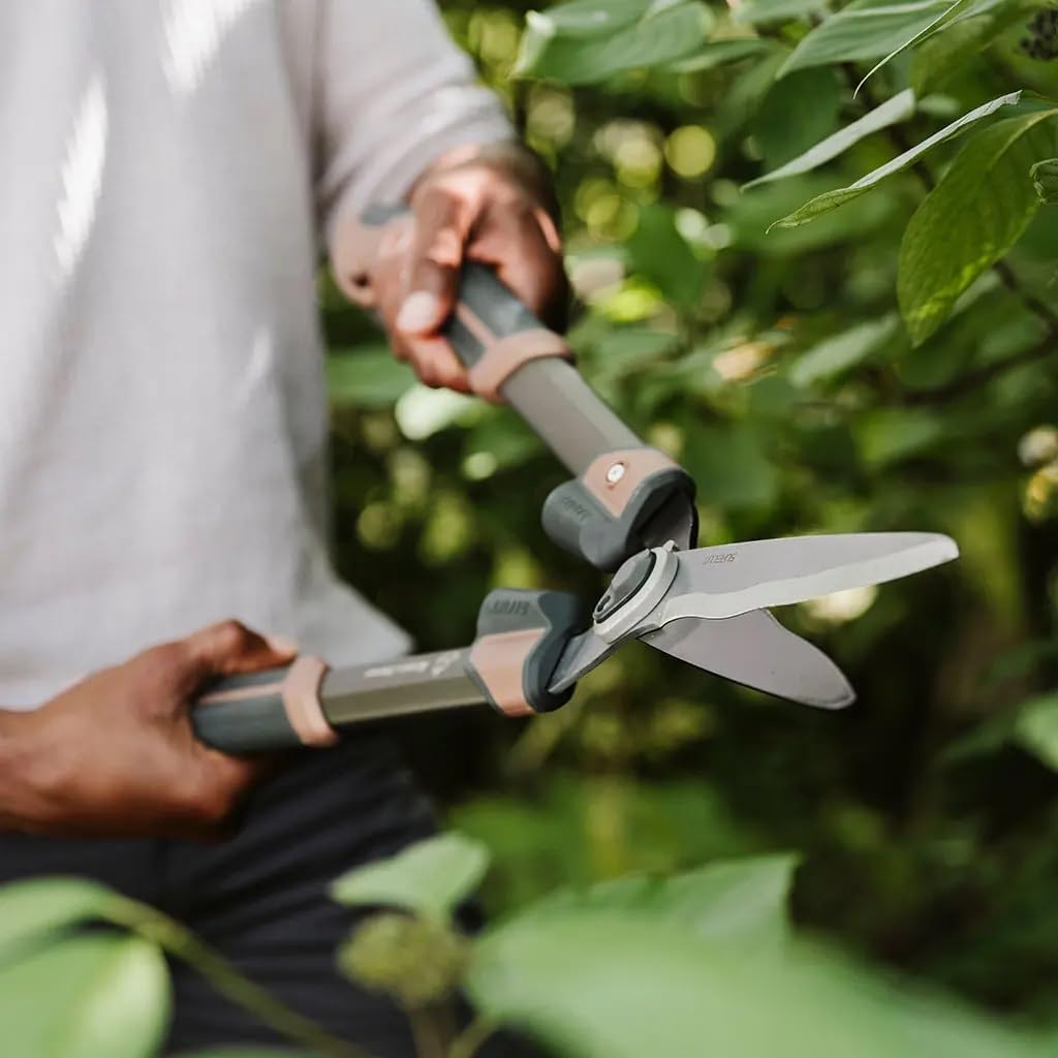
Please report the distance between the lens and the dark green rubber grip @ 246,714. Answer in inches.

That's 50.5 inches.

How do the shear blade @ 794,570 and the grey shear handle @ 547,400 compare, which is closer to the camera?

The shear blade, by the look of it.

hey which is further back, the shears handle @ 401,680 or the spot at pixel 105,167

The spot at pixel 105,167, it's more distant.

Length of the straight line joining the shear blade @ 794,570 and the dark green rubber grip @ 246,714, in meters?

It's about 0.411 meters.

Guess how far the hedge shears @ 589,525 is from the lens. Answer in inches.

The hedge shears @ 589,525 sits about 46.5 inches away.

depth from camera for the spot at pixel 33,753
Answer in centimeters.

It's about 129.2 centimeters away.

